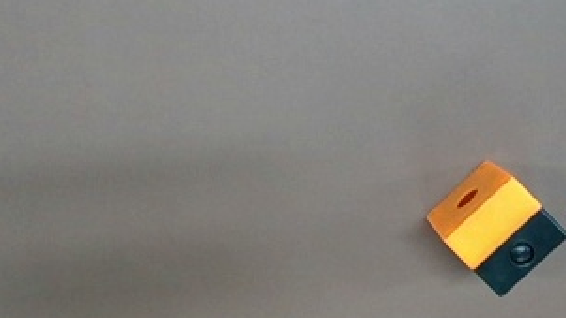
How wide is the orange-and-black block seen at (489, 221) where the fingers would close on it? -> 3.5 inches
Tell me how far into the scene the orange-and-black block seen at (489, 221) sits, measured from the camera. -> 21.7 inches
